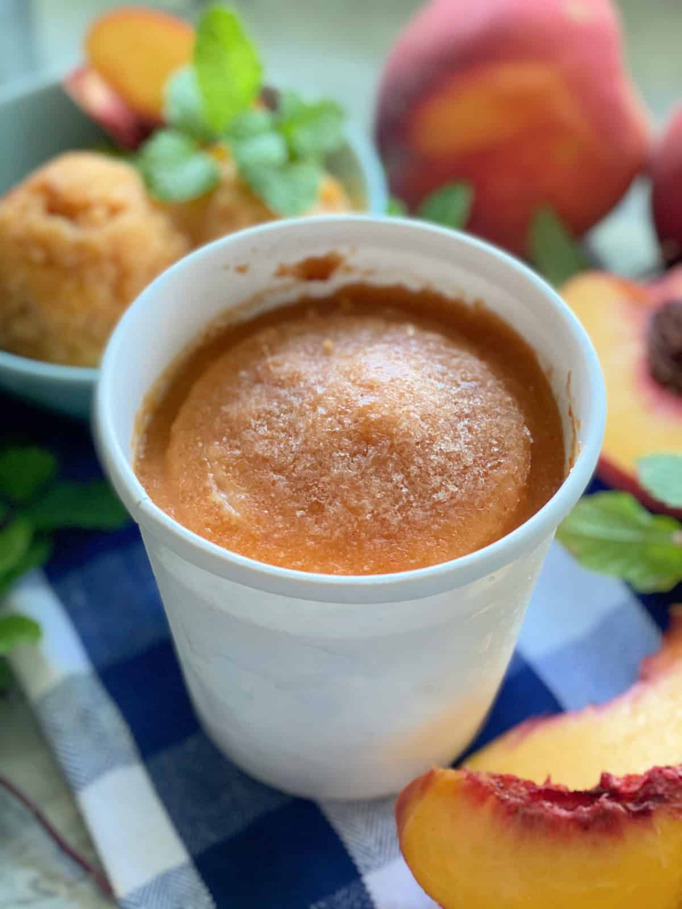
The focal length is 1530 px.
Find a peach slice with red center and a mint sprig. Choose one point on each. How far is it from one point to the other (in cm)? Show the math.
Peach slice with red center: at (139, 54), depth ≈ 41.4 cm
Mint sprig: at (236, 125), depth ≈ 39.4 cm
Gap across the image ≈ 3.6 cm
Depth gap = 41.4 − 39.4 = 2.0 cm
Distance = √(gap across the image² + depth gap²) = √(3.6² + 2.0²) = 4.1 cm
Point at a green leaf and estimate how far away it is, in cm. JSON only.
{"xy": [78, 507], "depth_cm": 36.9}
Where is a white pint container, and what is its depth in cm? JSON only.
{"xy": [314, 629], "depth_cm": 27.8}
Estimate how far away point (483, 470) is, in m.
0.291
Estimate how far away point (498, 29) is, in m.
0.426
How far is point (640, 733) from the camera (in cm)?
32.1
